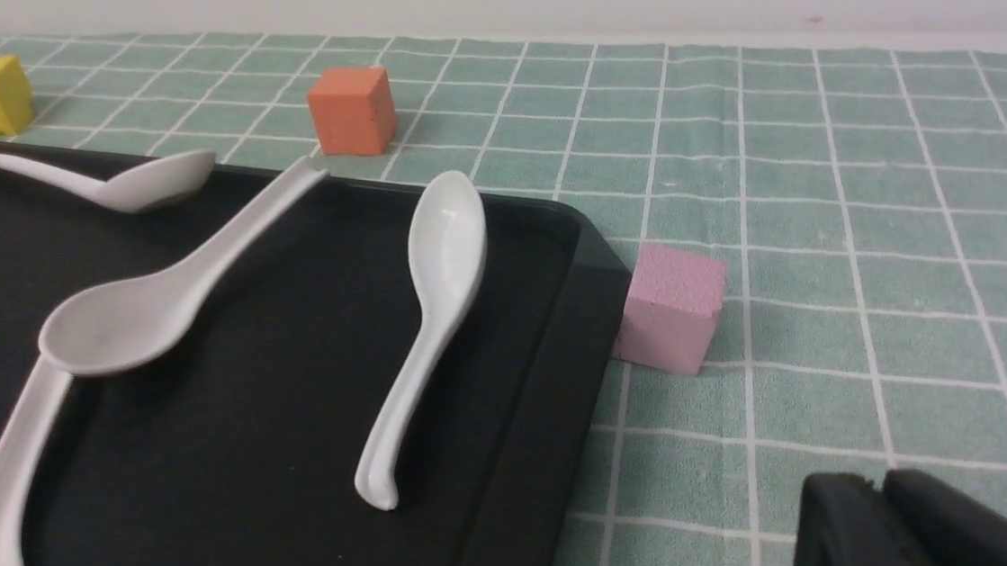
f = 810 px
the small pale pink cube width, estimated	32 millimeters.
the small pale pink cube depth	290 millimeters.
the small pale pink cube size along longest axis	46 millimeters.
